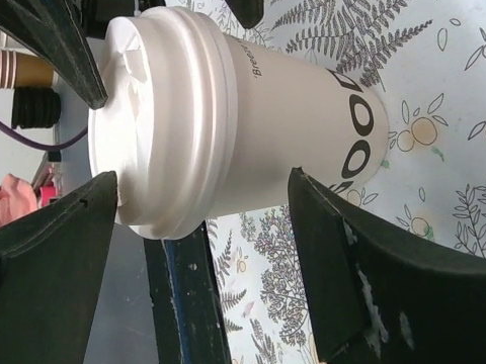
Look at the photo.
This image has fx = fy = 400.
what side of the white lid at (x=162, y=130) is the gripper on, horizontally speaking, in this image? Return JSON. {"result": "right"}
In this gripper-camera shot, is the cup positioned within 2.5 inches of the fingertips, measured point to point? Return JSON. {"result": true}
